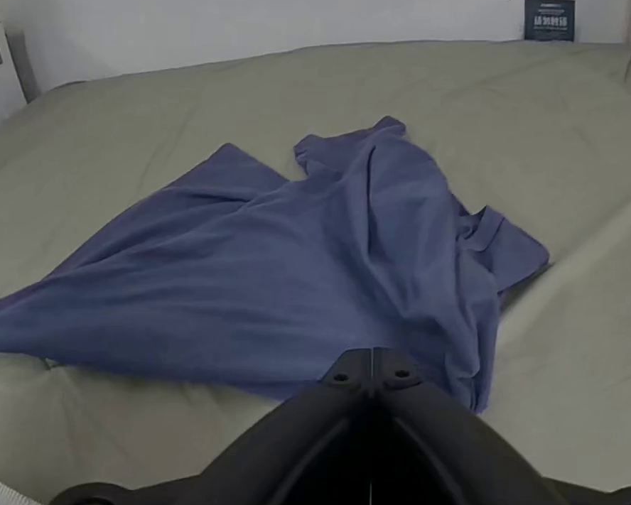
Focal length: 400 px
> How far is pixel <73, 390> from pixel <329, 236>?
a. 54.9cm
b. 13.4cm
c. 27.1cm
c
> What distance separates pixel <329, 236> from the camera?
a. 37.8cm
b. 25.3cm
a
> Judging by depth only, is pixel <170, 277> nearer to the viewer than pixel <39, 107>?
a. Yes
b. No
a
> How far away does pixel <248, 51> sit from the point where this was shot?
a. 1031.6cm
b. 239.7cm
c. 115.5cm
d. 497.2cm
c
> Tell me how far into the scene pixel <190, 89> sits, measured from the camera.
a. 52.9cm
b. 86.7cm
b
